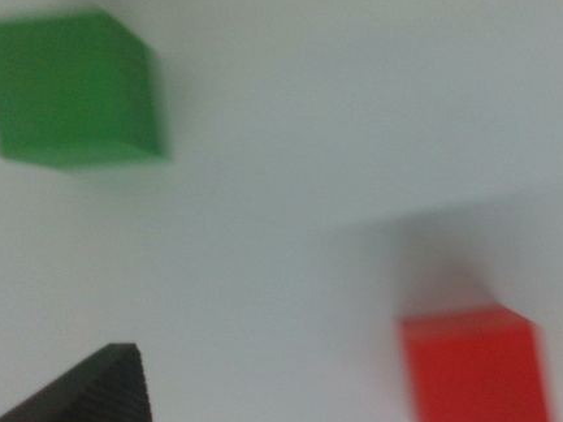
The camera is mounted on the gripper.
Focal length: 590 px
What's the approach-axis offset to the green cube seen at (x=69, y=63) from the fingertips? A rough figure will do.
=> 12 centimeters
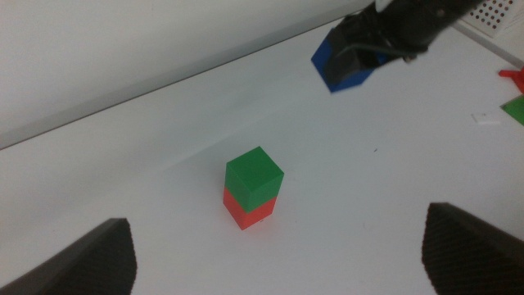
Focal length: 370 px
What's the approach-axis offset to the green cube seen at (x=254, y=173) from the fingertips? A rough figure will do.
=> 29 centimeters
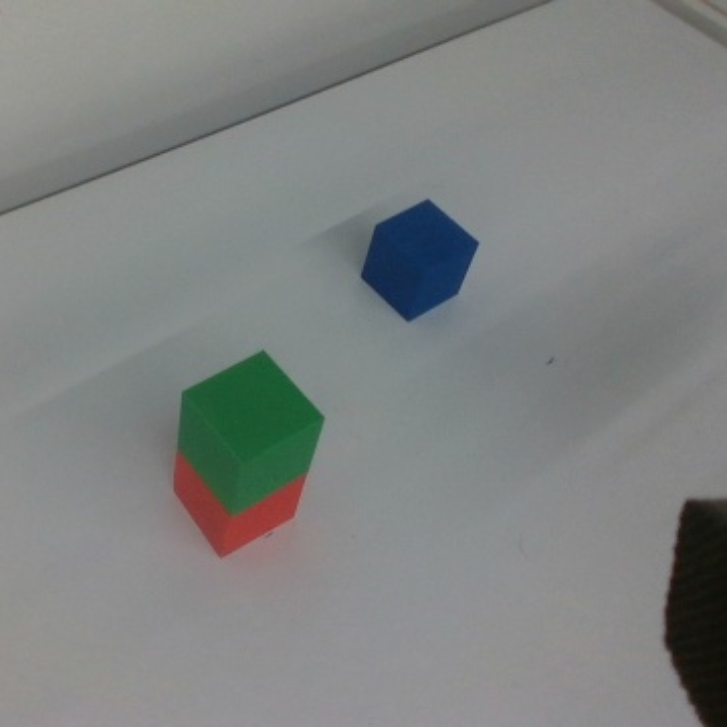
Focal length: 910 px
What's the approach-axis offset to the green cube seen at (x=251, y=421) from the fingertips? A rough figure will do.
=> 29 centimeters
